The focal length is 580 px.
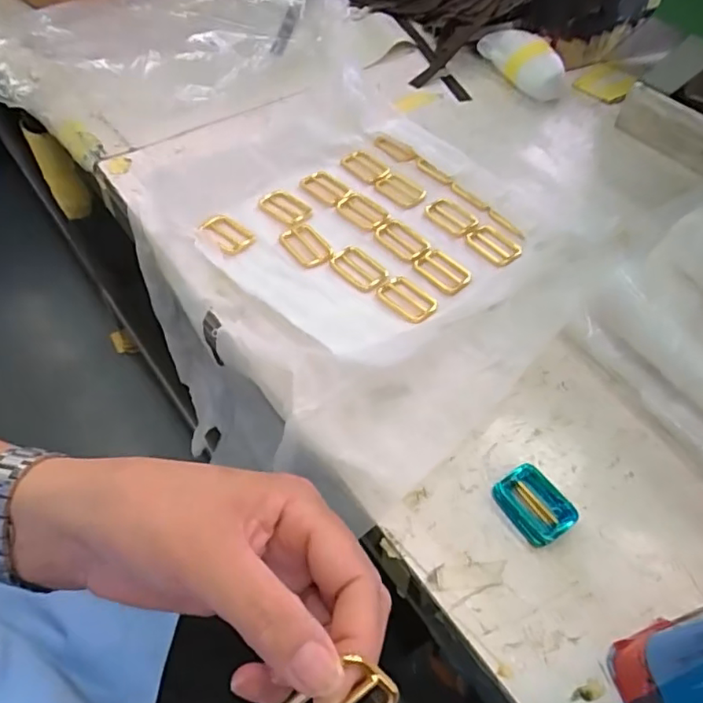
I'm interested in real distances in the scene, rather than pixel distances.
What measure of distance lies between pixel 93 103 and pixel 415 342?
433mm

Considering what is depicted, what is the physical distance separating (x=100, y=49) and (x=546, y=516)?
555mm

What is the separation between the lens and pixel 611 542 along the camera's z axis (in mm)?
339

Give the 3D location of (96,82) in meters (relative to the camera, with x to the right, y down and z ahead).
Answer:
(-0.255, -0.268, 0.579)

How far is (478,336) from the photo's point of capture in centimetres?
41.0

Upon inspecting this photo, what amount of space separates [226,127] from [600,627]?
521 mm

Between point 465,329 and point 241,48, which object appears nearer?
point 465,329

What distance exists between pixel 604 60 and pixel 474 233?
36.5cm

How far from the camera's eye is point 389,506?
13.48 inches

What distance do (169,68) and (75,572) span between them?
20.08 inches

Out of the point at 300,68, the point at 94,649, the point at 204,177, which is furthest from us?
the point at 300,68

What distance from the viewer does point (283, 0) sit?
68.6 centimetres

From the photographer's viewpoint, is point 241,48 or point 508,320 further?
point 241,48

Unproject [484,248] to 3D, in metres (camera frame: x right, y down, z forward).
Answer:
(0.110, -0.086, 0.482)

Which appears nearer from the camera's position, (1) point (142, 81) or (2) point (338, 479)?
(2) point (338, 479)

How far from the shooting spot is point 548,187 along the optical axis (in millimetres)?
572

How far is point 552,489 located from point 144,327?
101.8 centimetres

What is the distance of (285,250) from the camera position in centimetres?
47.0

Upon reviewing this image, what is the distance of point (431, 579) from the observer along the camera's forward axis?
32.0 centimetres

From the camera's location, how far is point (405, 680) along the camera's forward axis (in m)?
0.912

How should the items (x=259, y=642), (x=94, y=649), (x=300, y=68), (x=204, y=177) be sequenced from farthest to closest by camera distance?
1. (x=300, y=68)
2. (x=204, y=177)
3. (x=94, y=649)
4. (x=259, y=642)

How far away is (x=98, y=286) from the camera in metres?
1.207

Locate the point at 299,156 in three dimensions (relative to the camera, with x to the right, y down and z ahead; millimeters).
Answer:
(-49, -184, 549)
